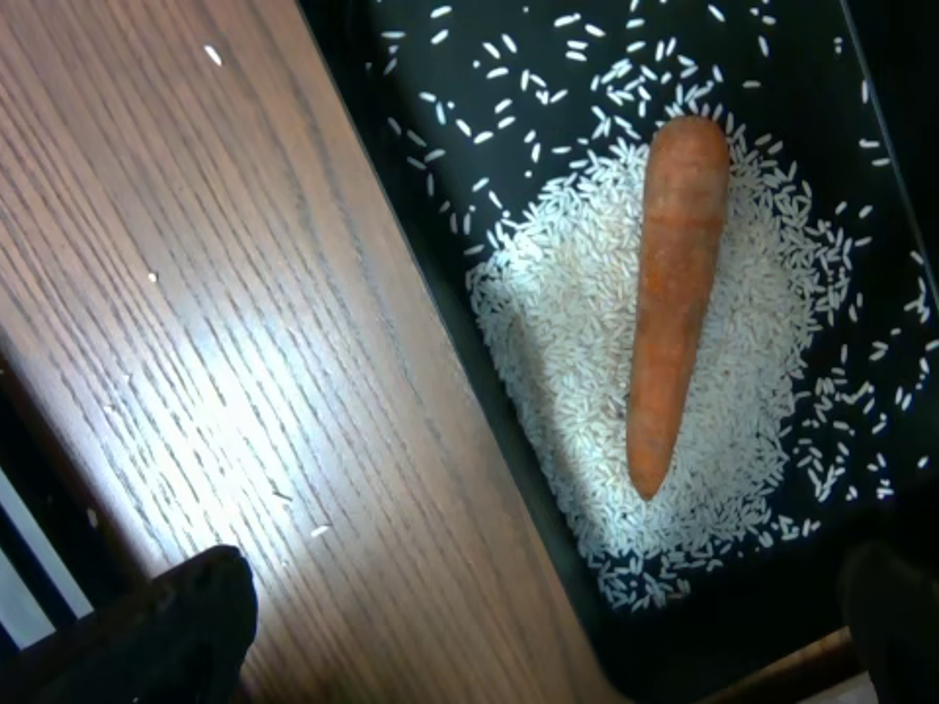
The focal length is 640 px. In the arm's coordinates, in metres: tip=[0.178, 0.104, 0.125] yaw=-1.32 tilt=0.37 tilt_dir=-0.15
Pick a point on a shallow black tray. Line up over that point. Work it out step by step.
Shallow black tray: at (677, 654)
Where the gripper would land: (486, 408)
Gap right in the picture ≈ 0.068 m
Gap up in the picture ≈ -0.089 m
Picture right, in the arm's axes = (cos(yaw), sin(yaw)) = (cos(-1.32), sin(-1.32)) = (0.248, -0.969)
Picture up, in the arm's axes = (-sin(yaw), cos(yaw)) = (0.969, 0.248)
Move = gap right × picture right + gap up × picture up = 0.068 × (0.248, -0.969) + (-0.089) × (0.969, 0.248) = (-0.069, -0.088) m
New position = tip + move = (0.178, 0.104) + (-0.069, -0.088) = (0.109, 0.016) m
Length of the move = √((-0.069)² + (-0.088)²) = 0.112 m
Lined up already (within 0.02 m)? 0.112 ≥ 0.02, so no
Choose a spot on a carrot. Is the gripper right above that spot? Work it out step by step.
Carrot: at (689, 163)
Where the gripper would land: (486, 408)
Gap right in the picture ≈ 0.063 m
Gap up in the picture ≈ 0.082 m
Picture right, in the arm's axes = (cos(yaw), sin(yaw)) = (cos(-1.32), sin(-1.32)) = (0.248, -0.969)
Picture up, in the arm's axes = (-sin(yaw), cos(yaw)) = (0.969, 0.248)
Move = gap right × picture right + gap up × picture up = 0.063 × (0.248, -0.969) + 0.082 × (0.969, 0.248) = (0.095, -0.041) m
New position = tip + move = (0.178, 0.104) + (0.095, -0.041) = (0.273, 0.063) m
Length of the move = √(0.095² + (-0.041)²) = 0.103 m
Lined up (within 0.02 m)? 0.103 ≥ 0.02, so no
